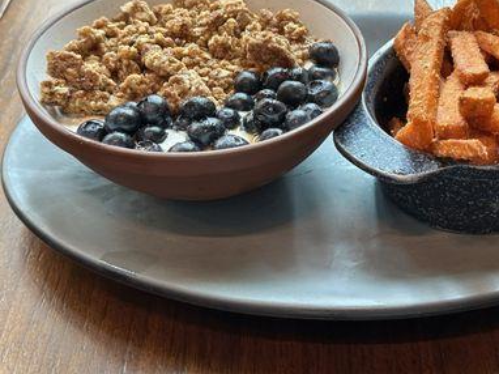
Query: What is the longest dimension of the sweet potato fry near <425, 81>? (Unit: cm) Number only.
Result: 6.4
Query: width of the sweet potato fry near <425, 81>? (Unit: cm) Number only.
Result: 1.4
Query: Compute the depth of the sweet potato fry near <425, 81> in camera coordinates. (Unit: cm) Number only.
Result: 60.5
